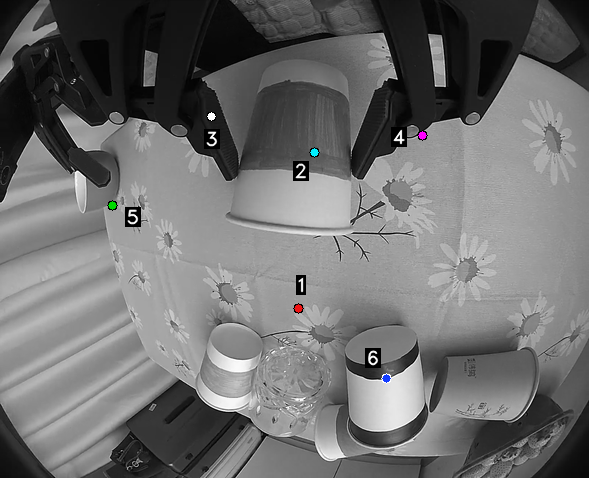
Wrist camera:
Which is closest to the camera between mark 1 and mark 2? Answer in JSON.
{"result": "mark 2"}
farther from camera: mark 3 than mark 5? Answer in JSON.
{"result": false}
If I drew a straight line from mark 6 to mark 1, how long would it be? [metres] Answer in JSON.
{"result_m": 0.100}
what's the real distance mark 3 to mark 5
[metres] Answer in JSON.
{"result_m": 0.379}
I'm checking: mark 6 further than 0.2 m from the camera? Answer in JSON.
{"result": false}
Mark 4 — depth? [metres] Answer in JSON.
{"result_m": 0.122}
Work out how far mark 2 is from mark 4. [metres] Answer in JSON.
{"result_m": 0.083}
